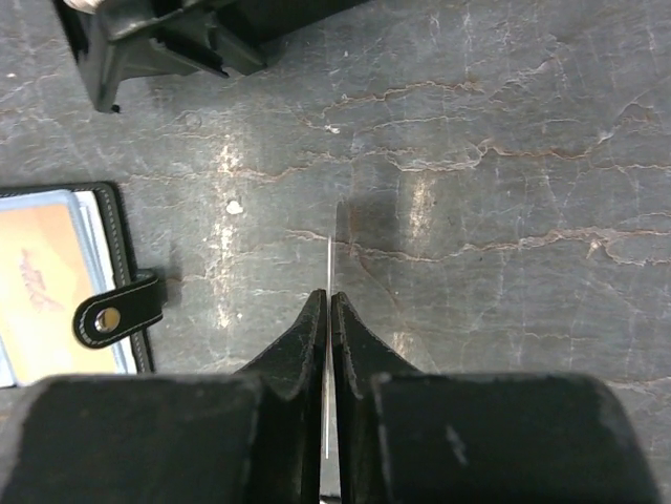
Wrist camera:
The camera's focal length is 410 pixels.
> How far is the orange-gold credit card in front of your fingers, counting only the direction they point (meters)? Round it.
0.03
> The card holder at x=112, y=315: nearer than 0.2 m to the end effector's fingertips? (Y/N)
Y
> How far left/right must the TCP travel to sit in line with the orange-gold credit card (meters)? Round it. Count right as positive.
-0.13
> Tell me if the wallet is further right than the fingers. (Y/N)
N
